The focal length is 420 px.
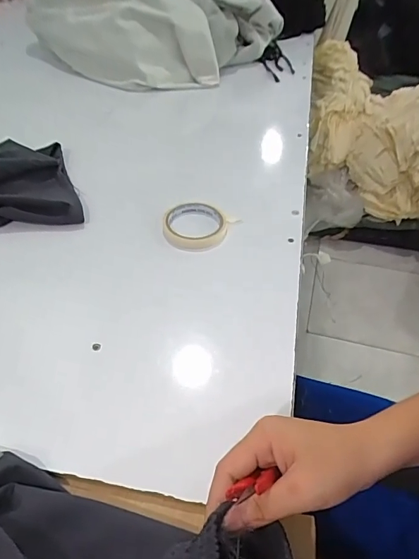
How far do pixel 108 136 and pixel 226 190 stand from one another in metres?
0.512

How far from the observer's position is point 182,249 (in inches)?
22.38

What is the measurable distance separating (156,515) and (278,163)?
1.268 metres

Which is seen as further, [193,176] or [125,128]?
[193,176]

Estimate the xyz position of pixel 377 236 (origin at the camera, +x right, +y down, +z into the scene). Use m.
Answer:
(0.674, -0.171, 1.672)

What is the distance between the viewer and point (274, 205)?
1586 millimetres

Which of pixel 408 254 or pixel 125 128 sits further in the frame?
pixel 408 254

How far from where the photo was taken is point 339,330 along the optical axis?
1423 millimetres

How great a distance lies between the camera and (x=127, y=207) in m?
1.425

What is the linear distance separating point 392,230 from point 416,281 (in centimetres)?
22.1

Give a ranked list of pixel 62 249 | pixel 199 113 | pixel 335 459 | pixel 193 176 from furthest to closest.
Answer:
pixel 193 176
pixel 199 113
pixel 62 249
pixel 335 459

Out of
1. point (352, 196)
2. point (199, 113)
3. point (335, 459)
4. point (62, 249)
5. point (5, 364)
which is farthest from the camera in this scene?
point (352, 196)

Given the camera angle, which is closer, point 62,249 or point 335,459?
point 335,459

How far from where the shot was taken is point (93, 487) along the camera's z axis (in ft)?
1.185

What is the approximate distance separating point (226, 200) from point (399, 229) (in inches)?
27.18

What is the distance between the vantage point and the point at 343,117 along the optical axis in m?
1.728

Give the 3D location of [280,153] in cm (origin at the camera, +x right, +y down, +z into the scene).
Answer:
(23.1, -41.1, 136.3)

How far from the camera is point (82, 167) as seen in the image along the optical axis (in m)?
1.268

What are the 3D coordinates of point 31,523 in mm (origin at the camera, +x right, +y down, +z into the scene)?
(-138, 189, 324)

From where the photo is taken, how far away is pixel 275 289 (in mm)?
546

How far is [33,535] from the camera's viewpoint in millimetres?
318

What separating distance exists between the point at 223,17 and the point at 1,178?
68.2 centimetres

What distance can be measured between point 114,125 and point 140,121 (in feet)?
0.263
